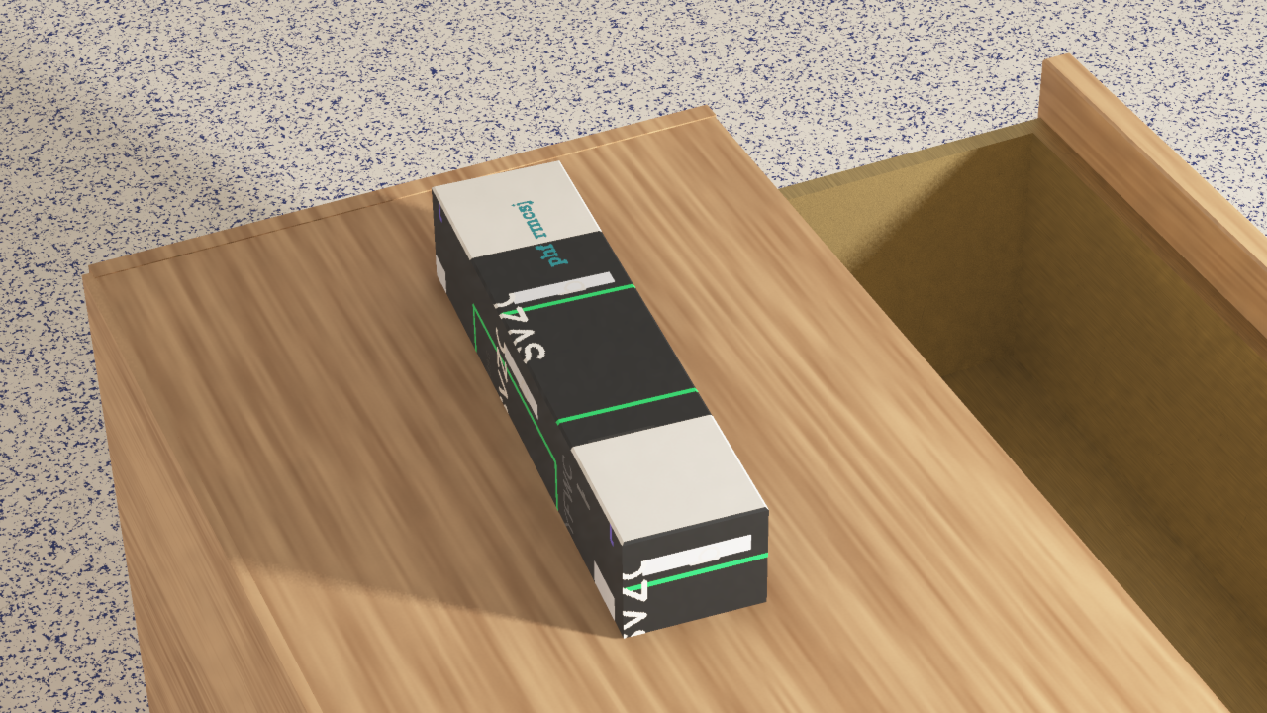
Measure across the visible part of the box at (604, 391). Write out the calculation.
Physical span: about 5.7 cm
Endpoints: (520, 435), (675, 355)
Span in pixels = sqrt((675 - 520)^2 + (435 - 355)^2) = 174 px
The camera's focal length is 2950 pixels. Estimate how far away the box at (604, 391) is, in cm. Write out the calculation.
Distance from the camera = focal length * physical span / span in pixels = 2950 * 5.7 / 174 = 96.6 cm
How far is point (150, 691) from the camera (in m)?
1.121
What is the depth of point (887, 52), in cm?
168.0
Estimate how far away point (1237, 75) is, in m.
1.657
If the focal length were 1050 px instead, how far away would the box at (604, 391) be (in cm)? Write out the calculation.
Distance from the camera = focal length * physical span / span in pixels = 1050 * 5.7 / 174 = 34.4 cm
